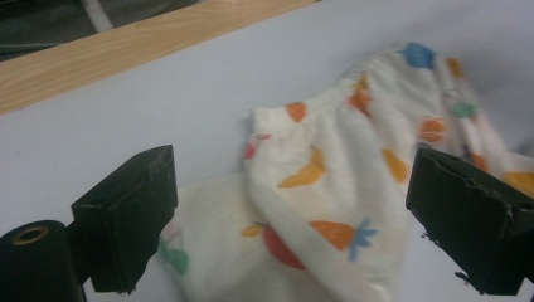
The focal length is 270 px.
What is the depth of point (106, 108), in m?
0.22
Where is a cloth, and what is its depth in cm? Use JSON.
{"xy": [334, 142], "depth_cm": 20.8}
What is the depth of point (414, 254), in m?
0.16
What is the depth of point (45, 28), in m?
1.30
